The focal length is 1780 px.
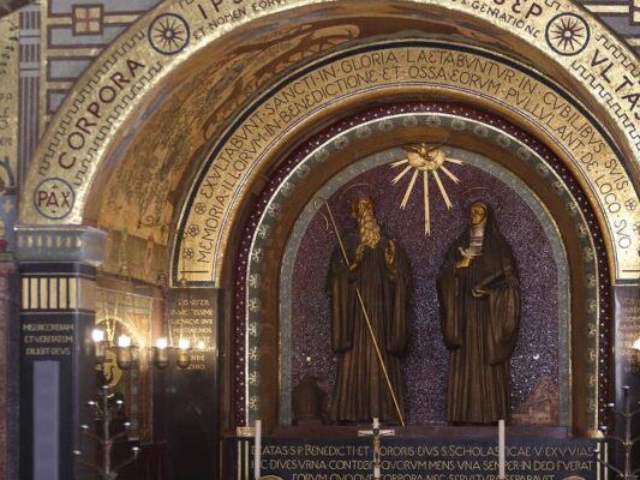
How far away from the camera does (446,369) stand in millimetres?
19707

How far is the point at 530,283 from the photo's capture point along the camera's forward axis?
1947cm

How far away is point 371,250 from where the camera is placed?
1970 centimetres

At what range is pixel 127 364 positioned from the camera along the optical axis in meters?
17.3

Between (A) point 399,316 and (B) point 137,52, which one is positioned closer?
(B) point 137,52

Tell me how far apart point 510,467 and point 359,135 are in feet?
12.8

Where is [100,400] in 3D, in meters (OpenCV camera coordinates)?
(-2.17, 1.58, 17.65)

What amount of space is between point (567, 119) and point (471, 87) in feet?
3.50

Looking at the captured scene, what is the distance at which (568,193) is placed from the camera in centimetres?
1883

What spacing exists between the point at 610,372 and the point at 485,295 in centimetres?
168

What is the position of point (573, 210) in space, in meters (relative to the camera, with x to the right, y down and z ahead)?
(2.70, -0.31, 18.90)

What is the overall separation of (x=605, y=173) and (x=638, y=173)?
2.46m

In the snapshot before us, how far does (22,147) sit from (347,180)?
4.46 m

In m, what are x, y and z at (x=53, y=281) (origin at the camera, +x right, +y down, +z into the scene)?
(-2.43, 0.38, 16.31)

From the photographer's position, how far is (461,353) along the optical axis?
765 inches

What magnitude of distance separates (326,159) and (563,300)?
3.01 metres

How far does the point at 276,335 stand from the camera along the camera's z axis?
19.7 meters

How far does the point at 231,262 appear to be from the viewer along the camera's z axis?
1923cm

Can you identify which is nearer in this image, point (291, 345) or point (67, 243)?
point (67, 243)

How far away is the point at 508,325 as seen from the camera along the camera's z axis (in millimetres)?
19208
